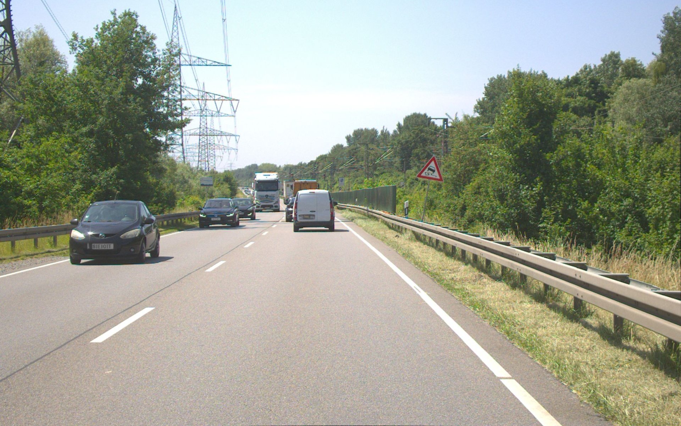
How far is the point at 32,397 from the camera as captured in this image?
8.93 metres

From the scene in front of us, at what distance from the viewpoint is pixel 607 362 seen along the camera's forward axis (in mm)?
10467

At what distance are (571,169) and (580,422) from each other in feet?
109

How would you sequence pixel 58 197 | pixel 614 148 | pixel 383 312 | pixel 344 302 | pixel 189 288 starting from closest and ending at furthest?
1. pixel 383 312
2. pixel 344 302
3. pixel 189 288
4. pixel 614 148
5. pixel 58 197

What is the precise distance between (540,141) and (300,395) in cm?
3038

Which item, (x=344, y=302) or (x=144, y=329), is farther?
(x=344, y=302)

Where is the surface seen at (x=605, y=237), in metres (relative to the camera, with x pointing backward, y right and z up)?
(-37.94, 8.33, -0.90)

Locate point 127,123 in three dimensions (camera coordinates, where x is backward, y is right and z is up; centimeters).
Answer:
(-5791, -1002, 401)

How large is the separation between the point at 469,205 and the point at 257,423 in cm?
3580

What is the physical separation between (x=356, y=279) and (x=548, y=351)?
383 inches

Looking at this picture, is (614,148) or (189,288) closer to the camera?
(189,288)

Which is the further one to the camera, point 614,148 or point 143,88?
point 143,88

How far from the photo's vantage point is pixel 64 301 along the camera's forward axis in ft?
56.1

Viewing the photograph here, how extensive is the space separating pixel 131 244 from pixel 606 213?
51.5 ft

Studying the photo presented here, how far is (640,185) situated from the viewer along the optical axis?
36.3 meters

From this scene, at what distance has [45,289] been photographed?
1962 centimetres

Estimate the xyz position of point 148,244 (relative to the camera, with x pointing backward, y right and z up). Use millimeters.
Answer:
(-28388, -4433, -825)

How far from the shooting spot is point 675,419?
26.0 feet

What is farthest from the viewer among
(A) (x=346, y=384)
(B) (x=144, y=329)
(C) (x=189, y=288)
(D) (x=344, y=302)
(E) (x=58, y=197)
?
(E) (x=58, y=197)

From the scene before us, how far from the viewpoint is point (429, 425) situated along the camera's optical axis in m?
8.07

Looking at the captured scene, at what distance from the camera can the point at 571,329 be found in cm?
1297

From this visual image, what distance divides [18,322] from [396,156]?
2349 cm

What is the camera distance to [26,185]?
48434 mm
